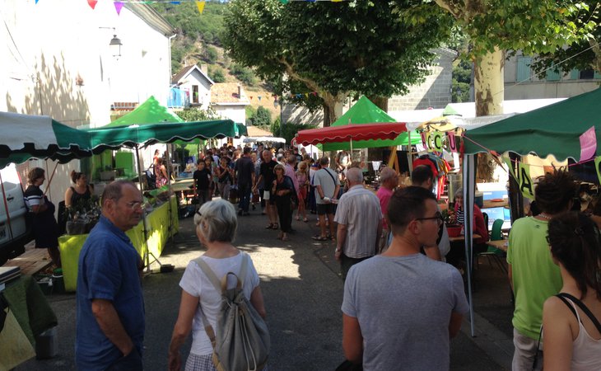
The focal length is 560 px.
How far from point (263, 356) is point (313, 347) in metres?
2.88

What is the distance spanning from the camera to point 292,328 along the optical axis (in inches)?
247

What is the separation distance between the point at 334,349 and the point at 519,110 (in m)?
12.8

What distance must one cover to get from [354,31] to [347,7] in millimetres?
1060

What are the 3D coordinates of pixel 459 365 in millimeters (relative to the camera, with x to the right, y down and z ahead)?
(1465, 1654, 5191)

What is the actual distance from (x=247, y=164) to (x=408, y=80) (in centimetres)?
880

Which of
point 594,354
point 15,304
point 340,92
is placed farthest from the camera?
point 340,92

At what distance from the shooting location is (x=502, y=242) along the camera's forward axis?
7.31 m

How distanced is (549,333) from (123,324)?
2.12 metres

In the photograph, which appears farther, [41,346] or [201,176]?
[201,176]

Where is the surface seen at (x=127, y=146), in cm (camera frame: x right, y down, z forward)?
(-299, -67, 973)

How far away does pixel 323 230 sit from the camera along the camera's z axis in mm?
11797

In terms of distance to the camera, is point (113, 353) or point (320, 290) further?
point (320, 290)

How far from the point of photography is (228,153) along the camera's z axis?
83.3 feet

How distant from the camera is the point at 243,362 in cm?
284

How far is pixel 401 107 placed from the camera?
39750mm

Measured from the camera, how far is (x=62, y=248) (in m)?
7.54

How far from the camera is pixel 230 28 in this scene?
2677 centimetres

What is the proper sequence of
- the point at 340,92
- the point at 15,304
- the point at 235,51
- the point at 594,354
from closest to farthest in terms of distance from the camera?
the point at 594,354 → the point at 15,304 → the point at 340,92 → the point at 235,51

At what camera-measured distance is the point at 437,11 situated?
12695 millimetres

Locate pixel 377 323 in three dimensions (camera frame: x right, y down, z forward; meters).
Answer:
(0.33, 0.60, 2.44)

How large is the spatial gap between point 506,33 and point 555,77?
22914mm
